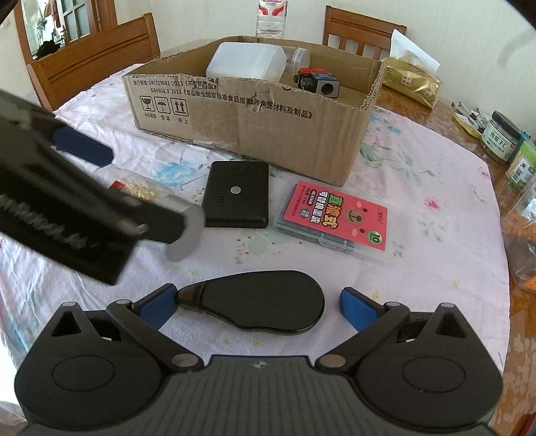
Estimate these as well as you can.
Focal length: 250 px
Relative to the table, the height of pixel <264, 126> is 4cm.
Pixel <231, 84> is 7cm above the table.
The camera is 14cm above the table.
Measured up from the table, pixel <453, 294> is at 0cm.
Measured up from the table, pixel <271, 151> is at 2cm.
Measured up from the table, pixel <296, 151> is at 3cm.
